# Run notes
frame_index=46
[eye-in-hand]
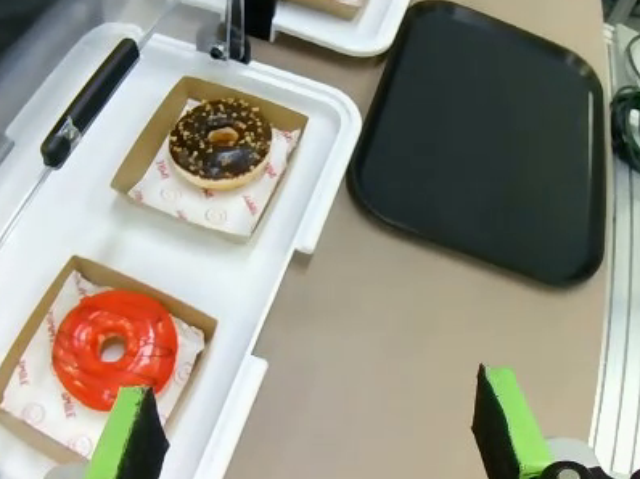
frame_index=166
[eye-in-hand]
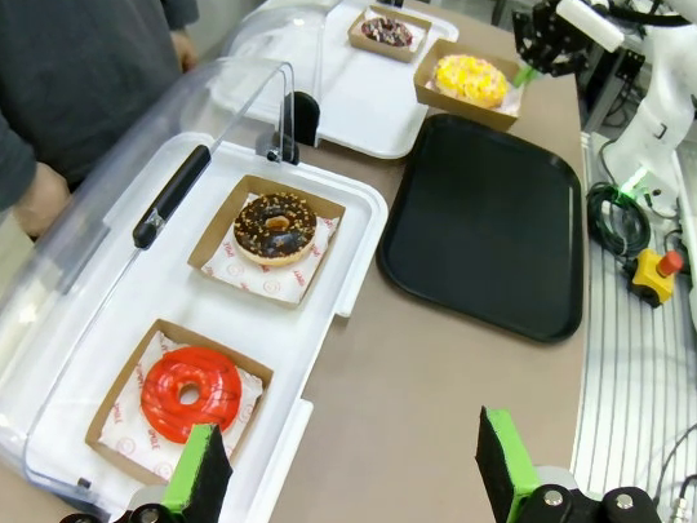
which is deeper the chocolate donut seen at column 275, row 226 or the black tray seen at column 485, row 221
black tray

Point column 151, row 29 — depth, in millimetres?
563

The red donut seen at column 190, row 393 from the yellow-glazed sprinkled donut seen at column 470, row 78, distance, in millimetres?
474

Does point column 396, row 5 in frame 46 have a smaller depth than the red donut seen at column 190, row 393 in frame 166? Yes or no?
No

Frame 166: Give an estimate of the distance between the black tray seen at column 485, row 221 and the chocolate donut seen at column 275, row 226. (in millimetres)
279

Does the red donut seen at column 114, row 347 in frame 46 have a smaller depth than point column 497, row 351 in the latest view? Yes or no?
Yes

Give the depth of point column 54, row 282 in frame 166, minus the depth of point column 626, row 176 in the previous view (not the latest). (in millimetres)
-517

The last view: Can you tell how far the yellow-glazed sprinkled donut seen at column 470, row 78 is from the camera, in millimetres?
533

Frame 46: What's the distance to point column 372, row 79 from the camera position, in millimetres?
612

